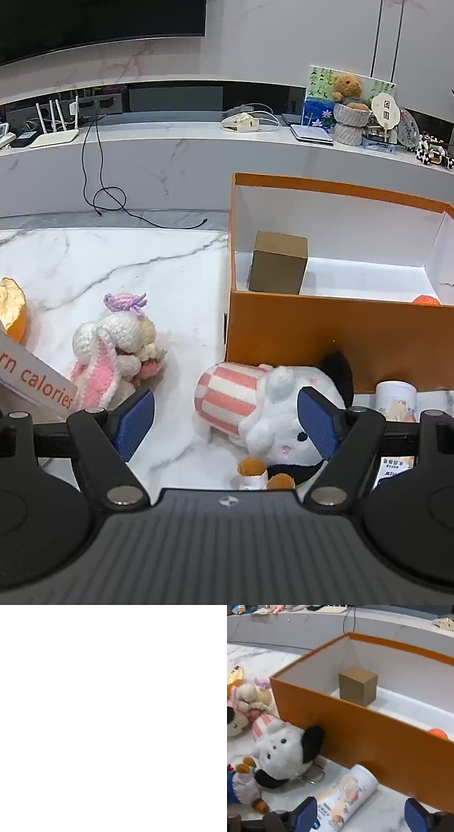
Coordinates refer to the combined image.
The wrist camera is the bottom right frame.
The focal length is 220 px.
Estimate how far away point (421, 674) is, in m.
0.395
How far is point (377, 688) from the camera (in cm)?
45.9
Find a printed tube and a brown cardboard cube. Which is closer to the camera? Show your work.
Printed tube: pixel (346, 797), depth ≈ 25.8 cm
Brown cardboard cube: pixel (358, 685), depth ≈ 38.2 cm
Comparison: 25.8 < 38.2
Closer: printed tube
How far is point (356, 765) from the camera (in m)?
0.285
